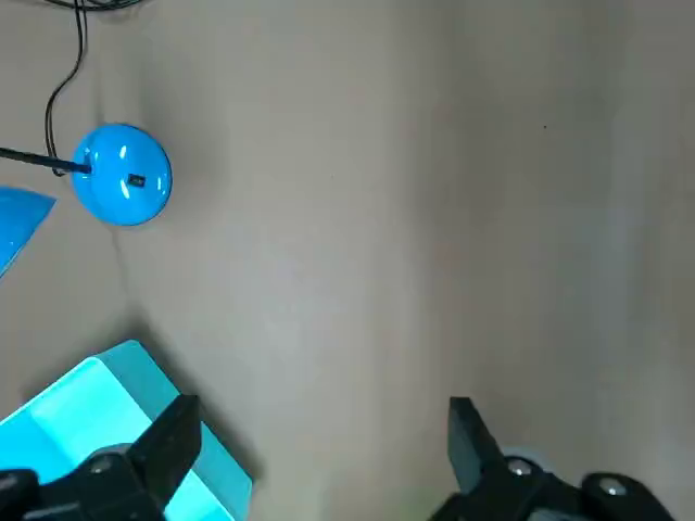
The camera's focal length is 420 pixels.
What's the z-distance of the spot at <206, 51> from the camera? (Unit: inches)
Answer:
22.5
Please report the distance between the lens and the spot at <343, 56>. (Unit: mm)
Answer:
568
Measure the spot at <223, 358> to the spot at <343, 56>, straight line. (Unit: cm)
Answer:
47.0
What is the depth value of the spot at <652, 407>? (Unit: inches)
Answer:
25.0
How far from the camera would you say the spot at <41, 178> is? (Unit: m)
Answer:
0.608
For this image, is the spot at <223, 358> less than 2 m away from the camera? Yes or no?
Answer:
yes
